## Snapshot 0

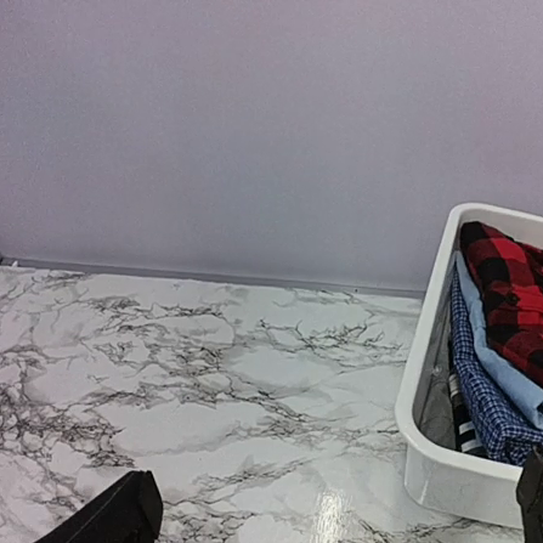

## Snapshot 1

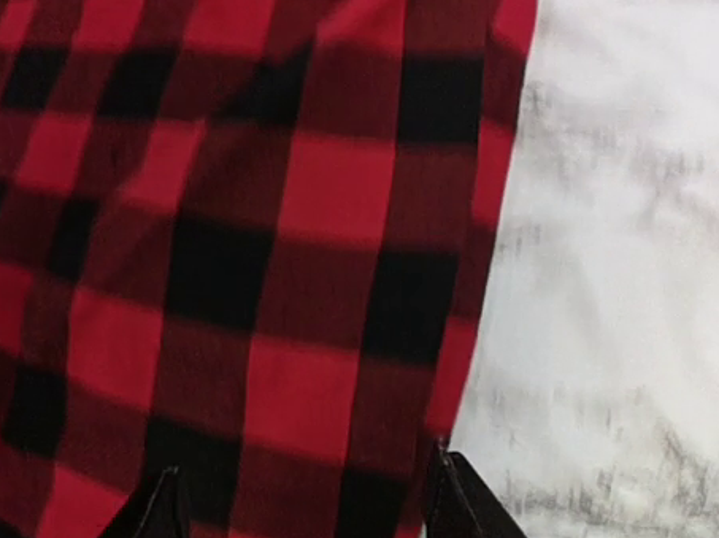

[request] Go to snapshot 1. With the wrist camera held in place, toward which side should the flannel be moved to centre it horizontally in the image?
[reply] right
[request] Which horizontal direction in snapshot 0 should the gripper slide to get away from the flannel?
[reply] left
